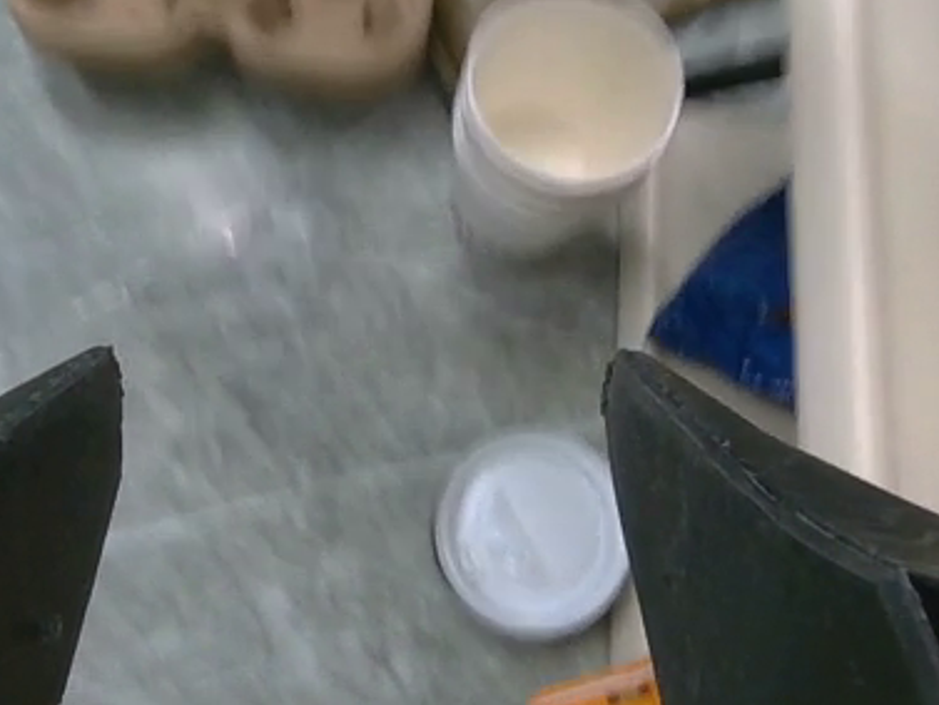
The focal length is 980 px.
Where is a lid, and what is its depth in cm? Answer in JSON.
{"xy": [526, 519], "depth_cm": 46.6}
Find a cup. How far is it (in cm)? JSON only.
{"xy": [571, 83], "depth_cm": 44.8}
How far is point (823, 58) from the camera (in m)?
0.326
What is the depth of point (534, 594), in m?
0.455
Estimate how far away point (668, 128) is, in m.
0.386
